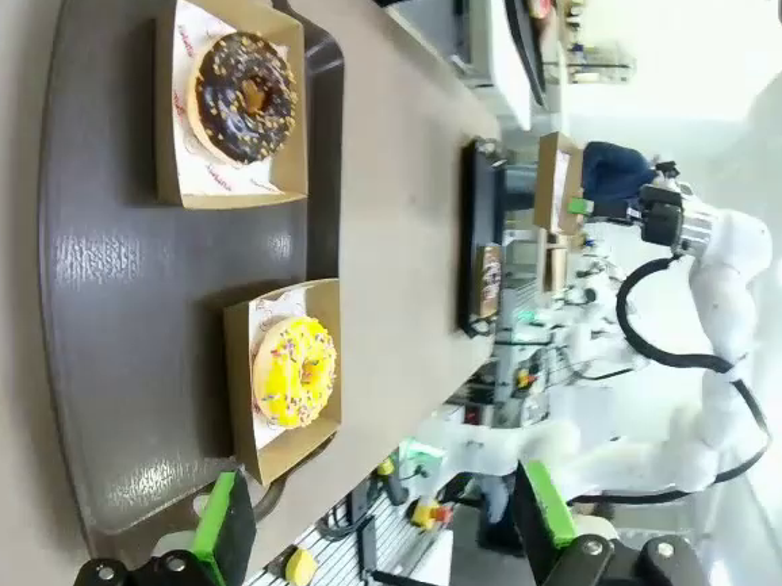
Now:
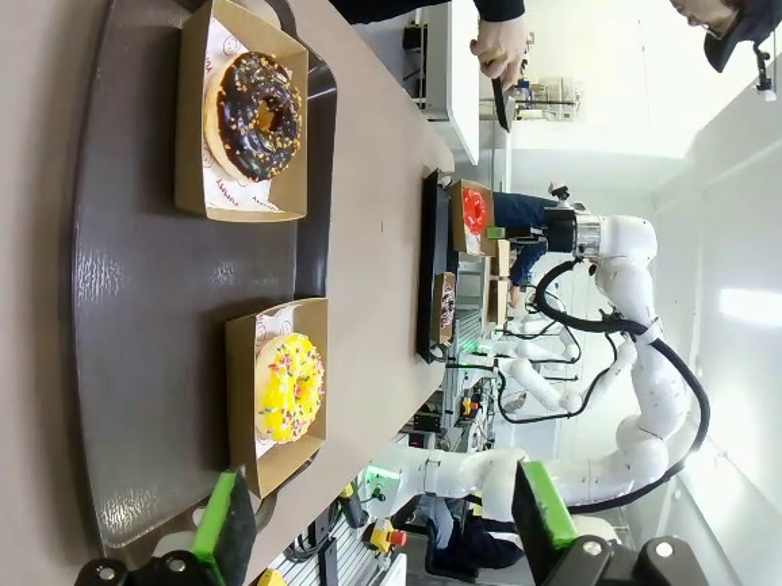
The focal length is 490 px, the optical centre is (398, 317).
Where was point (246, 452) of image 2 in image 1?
[248, 441]
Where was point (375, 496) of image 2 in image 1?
[418, 472]
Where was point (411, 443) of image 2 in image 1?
[467, 415]
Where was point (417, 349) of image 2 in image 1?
[459, 324]
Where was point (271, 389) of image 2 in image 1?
[273, 375]
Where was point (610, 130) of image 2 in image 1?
[667, 95]
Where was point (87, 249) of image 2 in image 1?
[65, 247]
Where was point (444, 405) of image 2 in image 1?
[499, 377]
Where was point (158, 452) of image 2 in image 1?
[153, 441]
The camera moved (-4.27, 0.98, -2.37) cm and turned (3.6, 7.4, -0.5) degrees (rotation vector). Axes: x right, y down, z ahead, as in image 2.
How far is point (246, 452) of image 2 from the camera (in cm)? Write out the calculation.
Match in image 1: (248, 441)
Lens distortion: too large to triangulate
Depth ≈ 34.4 cm
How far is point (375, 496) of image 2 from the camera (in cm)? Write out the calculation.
Match in image 1: (418, 472)
Lens distortion: too large to triangulate
Depth ≈ 111.9 cm
